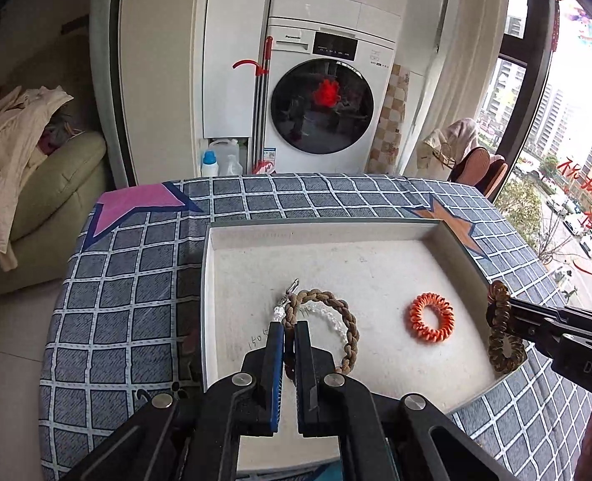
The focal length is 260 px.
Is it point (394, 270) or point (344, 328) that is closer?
point (344, 328)

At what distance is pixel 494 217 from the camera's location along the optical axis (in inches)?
16.90

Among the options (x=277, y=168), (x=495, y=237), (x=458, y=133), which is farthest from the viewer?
(x=277, y=168)

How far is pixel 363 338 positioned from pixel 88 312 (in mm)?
261

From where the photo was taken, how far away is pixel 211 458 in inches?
1.55

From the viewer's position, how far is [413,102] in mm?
1255

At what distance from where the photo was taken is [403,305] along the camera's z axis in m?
0.235

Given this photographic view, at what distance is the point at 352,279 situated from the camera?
0.251 metres

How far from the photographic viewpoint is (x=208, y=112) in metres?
1.051

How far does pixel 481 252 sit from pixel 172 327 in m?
0.422

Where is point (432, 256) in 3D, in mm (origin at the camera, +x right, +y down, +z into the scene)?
(175, 18, 298)

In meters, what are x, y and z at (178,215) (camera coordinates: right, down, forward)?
(-0.145, -0.034, 0.296)

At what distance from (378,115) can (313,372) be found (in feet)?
4.429

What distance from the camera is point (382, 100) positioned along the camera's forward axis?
3.642 ft

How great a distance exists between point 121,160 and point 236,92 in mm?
575

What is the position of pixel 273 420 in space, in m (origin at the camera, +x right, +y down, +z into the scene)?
(-0.006, 0.051, 0.060)

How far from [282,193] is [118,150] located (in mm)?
833

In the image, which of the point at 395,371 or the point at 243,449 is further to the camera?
the point at 395,371

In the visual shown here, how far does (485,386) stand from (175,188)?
17.62 inches

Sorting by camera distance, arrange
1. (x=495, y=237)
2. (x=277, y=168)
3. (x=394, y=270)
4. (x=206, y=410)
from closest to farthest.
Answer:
(x=206, y=410)
(x=394, y=270)
(x=495, y=237)
(x=277, y=168)

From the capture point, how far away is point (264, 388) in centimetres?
7.1

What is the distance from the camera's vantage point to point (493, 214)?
43.6 centimetres
